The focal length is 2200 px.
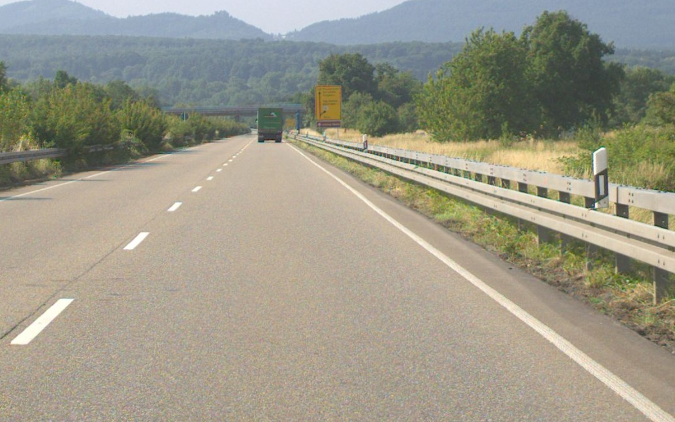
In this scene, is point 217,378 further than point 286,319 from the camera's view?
No

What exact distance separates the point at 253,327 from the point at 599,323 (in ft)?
8.84

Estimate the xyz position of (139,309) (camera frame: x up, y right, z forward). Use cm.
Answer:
(-80, -162, 1804)

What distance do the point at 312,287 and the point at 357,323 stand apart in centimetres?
379

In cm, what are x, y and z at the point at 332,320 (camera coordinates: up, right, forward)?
(-84, -4, 1713)

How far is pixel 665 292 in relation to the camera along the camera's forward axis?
1908cm

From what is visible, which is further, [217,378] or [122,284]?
[122,284]

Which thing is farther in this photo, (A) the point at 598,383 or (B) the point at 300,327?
(B) the point at 300,327

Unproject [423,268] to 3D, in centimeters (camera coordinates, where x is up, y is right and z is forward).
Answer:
(-60, 90, 2334)

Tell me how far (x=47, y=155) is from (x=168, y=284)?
149ft

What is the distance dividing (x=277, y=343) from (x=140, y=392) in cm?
292

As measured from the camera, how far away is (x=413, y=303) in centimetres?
1876

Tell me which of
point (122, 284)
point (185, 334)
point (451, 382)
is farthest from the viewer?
point (122, 284)

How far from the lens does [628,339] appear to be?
15517 mm

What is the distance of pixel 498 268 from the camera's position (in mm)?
23334

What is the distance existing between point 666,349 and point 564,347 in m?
0.69

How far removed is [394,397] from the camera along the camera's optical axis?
12365 millimetres

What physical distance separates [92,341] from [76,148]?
59.7 meters

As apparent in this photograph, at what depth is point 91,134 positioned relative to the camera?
2967 inches

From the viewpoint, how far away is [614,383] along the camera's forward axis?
12999mm

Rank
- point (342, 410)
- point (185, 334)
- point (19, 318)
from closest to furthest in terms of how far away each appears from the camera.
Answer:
1. point (342, 410)
2. point (185, 334)
3. point (19, 318)

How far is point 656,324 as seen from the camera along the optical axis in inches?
663

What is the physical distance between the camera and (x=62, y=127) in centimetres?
7472
